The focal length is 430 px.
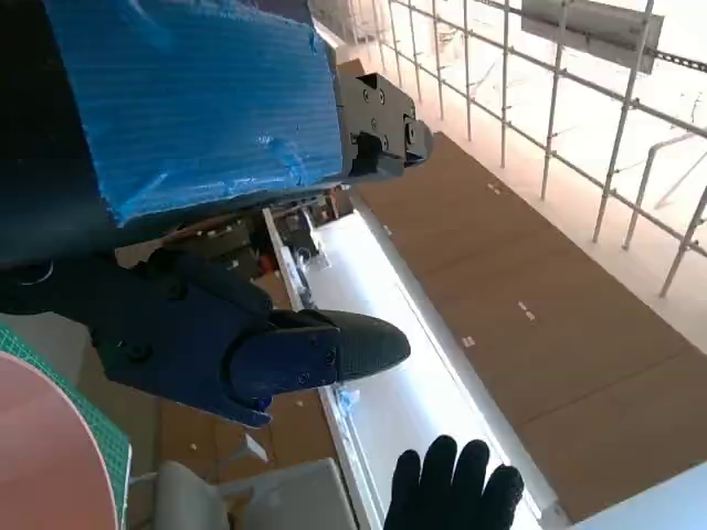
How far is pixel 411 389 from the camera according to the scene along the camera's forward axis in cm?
236.5

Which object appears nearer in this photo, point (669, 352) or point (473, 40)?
point (669, 352)

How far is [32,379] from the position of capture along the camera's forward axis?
279 millimetres

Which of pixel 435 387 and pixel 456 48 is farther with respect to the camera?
pixel 456 48

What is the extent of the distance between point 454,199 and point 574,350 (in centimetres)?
138.8

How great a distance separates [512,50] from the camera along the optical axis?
11.565 feet

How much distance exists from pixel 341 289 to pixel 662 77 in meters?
2.40

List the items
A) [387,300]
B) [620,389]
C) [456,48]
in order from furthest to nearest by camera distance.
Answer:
1. [456,48]
2. [387,300]
3. [620,389]

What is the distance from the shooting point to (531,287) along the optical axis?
7.638 ft

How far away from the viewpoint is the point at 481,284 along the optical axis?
2434 millimetres

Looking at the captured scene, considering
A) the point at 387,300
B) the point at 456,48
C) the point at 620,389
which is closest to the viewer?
the point at 620,389

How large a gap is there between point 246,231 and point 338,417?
6.172 ft

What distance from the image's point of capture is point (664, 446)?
1.63m

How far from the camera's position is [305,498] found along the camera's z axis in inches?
59.79

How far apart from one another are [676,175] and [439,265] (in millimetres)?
1610

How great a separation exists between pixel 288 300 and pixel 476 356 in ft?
3.99

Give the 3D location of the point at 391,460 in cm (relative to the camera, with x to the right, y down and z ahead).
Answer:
(19.2, 94.0, 209.8)

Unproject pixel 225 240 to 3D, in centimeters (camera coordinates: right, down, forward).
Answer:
(-99.3, -21.7, 341.3)

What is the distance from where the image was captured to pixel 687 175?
2.60 meters

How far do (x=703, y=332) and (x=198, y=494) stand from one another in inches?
102.72

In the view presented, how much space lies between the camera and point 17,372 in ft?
0.88

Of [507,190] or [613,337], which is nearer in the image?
[613,337]

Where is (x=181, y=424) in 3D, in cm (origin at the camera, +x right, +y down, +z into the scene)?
(-86.4, 79.6, 218.4)
